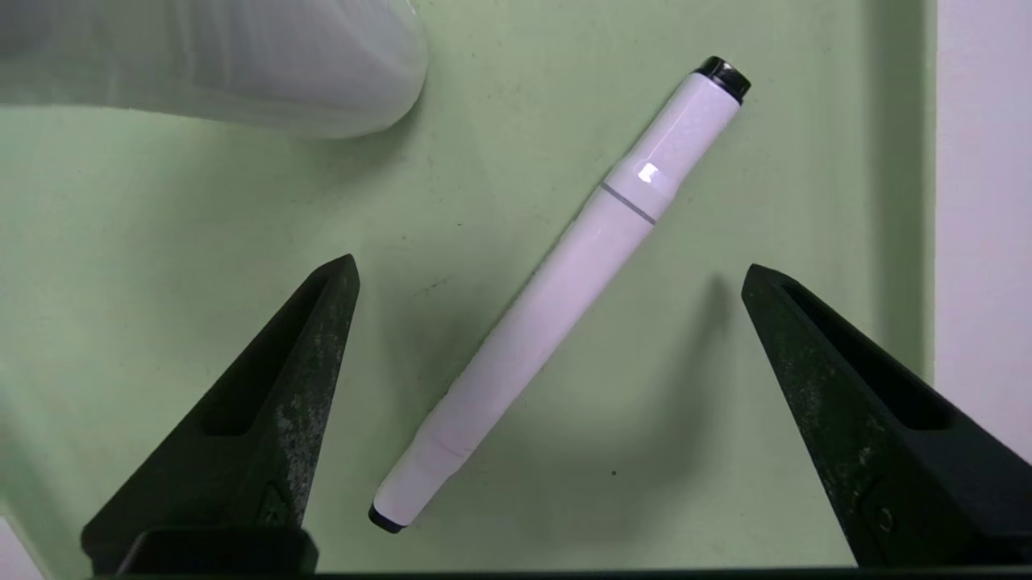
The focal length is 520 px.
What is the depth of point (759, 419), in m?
0.15
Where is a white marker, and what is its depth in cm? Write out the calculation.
Position in the image: (555, 295)
Endpoints: (380, 525), (732, 68)
Size in pixels = sqrt((732 - 380)**2 + (525 - 68)**2) = 577 px
True size ~ 15.1 cm
Depth = focal length * true size / size in pixels = 520 * 15.1 / 577 = 13.6 cm
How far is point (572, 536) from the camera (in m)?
0.17
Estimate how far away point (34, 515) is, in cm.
16.7
